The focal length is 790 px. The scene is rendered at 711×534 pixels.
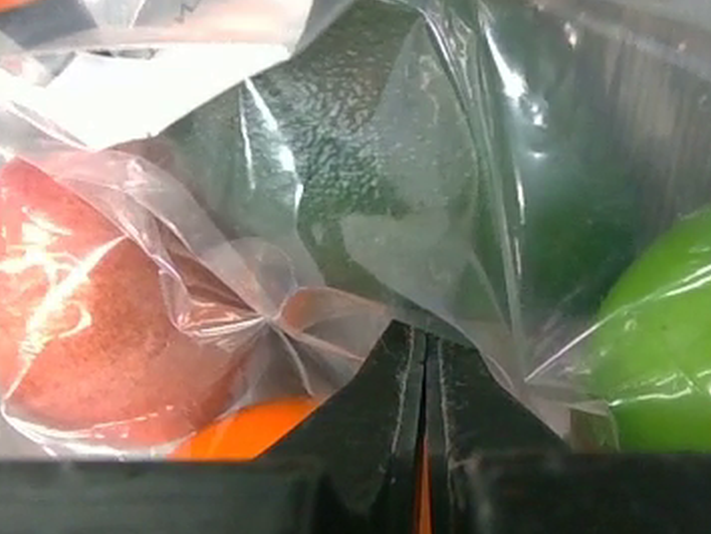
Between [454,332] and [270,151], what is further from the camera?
[270,151]

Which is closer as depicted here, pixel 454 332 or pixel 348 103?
pixel 454 332

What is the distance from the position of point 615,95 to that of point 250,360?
0.296 ft

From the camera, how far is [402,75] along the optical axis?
0.156m

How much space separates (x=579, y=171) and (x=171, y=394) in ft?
0.293

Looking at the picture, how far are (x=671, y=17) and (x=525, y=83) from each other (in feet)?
0.101

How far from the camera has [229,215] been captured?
0.166 metres

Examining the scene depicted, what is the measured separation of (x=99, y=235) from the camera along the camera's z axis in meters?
0.151

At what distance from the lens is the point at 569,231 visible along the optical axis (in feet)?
0.497

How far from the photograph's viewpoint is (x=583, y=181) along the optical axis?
15.1 cm

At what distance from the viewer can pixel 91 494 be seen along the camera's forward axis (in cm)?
3.6

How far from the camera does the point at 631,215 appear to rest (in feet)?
0.490

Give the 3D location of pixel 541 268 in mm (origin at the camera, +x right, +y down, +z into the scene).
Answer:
(37, 0, 154)

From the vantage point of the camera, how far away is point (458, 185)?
157mm

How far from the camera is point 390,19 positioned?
6.04 inches

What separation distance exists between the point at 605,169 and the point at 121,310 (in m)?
0.096

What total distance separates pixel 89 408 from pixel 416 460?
0.082 meters

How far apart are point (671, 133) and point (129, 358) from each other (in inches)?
4.44

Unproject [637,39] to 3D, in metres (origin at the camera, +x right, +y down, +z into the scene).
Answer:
(0.055, -0.044, 0.147)

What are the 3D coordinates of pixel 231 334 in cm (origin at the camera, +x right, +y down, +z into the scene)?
(-2.4, 1.3, 16.1)
